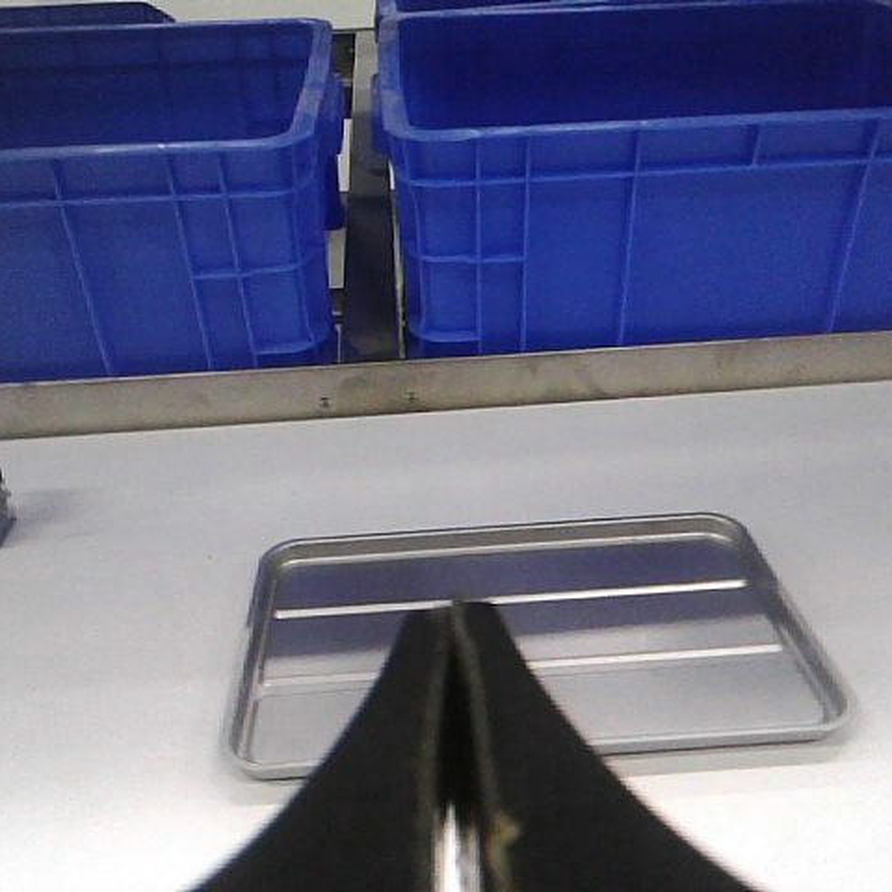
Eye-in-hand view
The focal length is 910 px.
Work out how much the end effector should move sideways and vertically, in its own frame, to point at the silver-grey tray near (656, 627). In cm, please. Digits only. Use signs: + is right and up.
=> 9.3, -14.7
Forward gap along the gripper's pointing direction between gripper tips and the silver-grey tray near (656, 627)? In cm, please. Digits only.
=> 23.7
